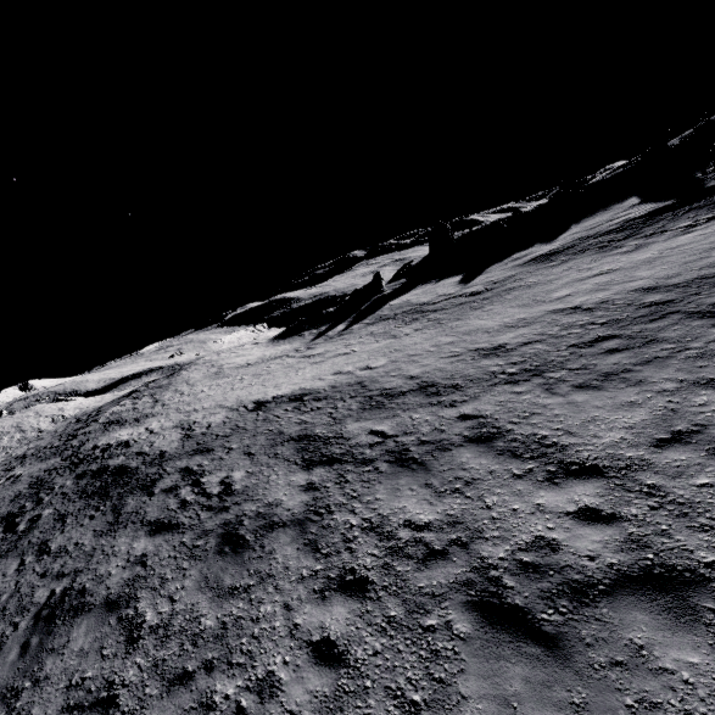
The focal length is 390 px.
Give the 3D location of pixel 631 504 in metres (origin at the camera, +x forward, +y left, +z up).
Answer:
(5.35, -3.79, -2.06)

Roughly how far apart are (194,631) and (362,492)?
3.75m

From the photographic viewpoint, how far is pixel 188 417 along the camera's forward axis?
61.2 feet

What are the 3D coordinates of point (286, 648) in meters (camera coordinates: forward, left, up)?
(5.39, 1.00, -4.13)

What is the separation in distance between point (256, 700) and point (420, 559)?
2.82 m

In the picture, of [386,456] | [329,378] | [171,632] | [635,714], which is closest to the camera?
[635,714]

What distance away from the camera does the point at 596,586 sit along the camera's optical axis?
451 centimetres

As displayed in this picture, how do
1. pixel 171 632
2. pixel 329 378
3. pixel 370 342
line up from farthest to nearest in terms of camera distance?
pixel 370 342 → pixel 329 378 → pixel 171 632

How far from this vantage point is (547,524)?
18.4 feet

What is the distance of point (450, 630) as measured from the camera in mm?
4754

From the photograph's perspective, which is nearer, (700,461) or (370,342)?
(700,461)

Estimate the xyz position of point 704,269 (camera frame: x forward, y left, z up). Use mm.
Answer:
(12571, -11068, 2754)

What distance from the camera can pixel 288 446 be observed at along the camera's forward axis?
11.7 metres

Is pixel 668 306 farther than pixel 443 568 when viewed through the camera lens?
Yes

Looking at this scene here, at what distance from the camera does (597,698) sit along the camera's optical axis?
11.8ft

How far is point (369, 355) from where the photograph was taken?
62.9ft

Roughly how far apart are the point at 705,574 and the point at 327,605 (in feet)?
15.6

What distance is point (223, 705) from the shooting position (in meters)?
4.95

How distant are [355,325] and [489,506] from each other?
2484 centimetres

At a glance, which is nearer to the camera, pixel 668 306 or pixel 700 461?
pixel 700 461

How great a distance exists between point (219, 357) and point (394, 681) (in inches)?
1281

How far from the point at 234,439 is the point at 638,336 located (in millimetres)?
12650

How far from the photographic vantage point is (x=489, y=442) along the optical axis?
318 inches
